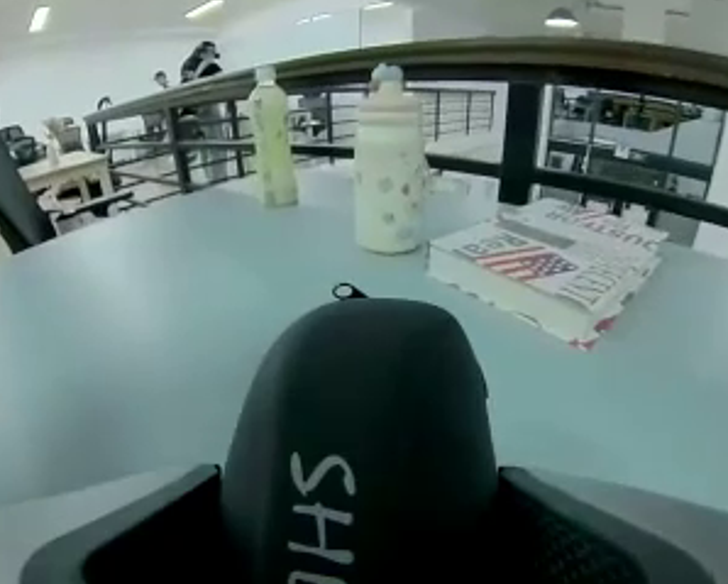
please estimate depth for the book near (555, 262)
1. 31.6 cm
2. 74.6 cm
3. 48.6 cm
-> 1. 31.6 cm
Is the green bottle near (272, 138) or the white bottle near (387, 194) the nearer one?
1. the white bottle
2. the green bottle
-> 1. the white bottle
Let me know the depth of the spot at pixel (206, 35).
1. 1572.5 cm
2. 997.0 cm
3. 632.1 cm
-> 3. 632.1 cm
Can you tell me which is farther away, the spot at pixel (157, 301) or the spot at pixel (45, 367)?
1. the spot at pixel (45, 367)
2. the spot at pixel (157, 301)
-> 2. the spot at pixel (157, 301)
Can you tell if the spot at pixel (587, 84) is more than 100 cm away from the camera?
1. Yes
2. No
-> 2. No
From the camera's point of view, how much farther is the spot at pixel (484, 6) than the spot at pixel (313, 199)?
1. 454.7 cm
2. 668.4 cm
-> 1. 454.7 cm
What distance is the spot at pixel (643, 79) from the camera at?
1. 28.6 cm
2. 44.1 cm
-> 2. 44.1 cm
Next, the distance between the white bottle near (387, 194) and the green bottle near (272, 138).
1. 27.2 cm
2. 43.0 cm
-> 1. 27.2 cm
